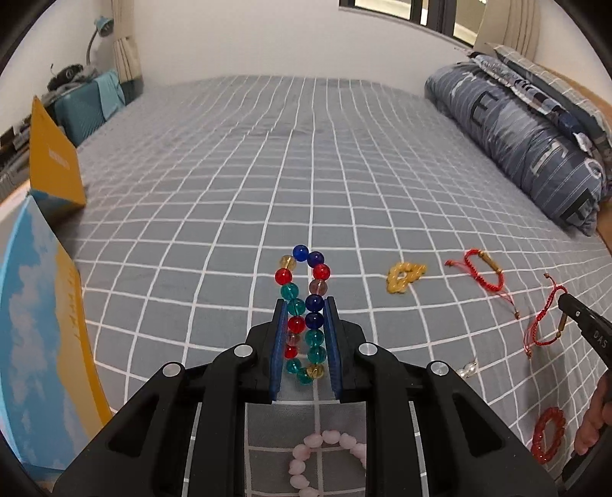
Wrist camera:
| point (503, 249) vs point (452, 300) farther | point (503, 249) |
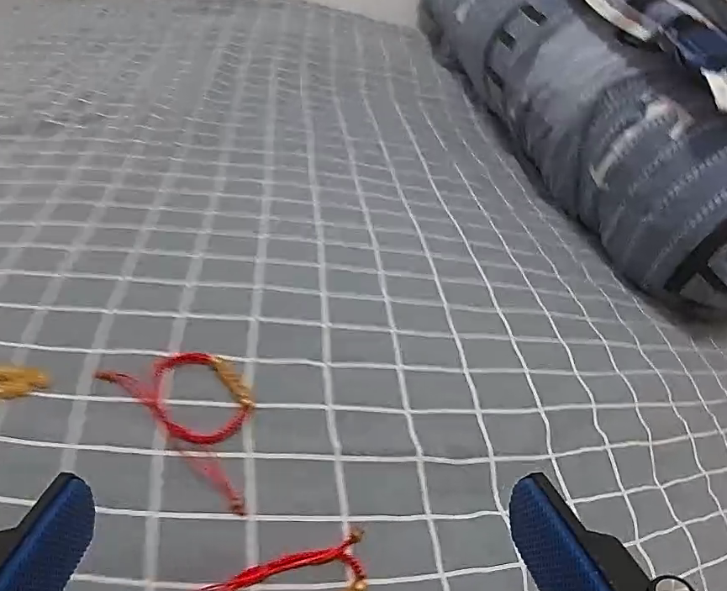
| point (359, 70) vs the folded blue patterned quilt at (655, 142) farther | point (359, 70) |
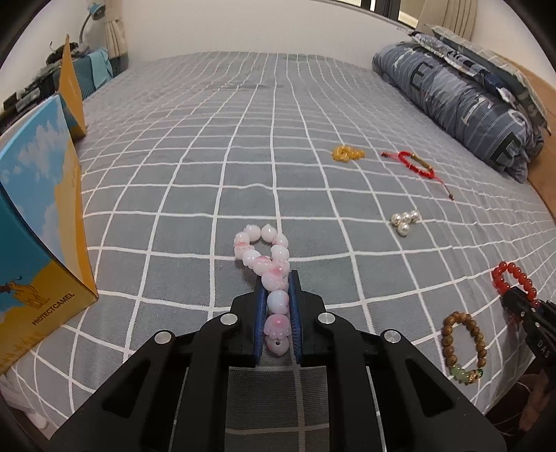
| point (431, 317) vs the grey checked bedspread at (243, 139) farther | the grey checked bedspread at (243, 139) |
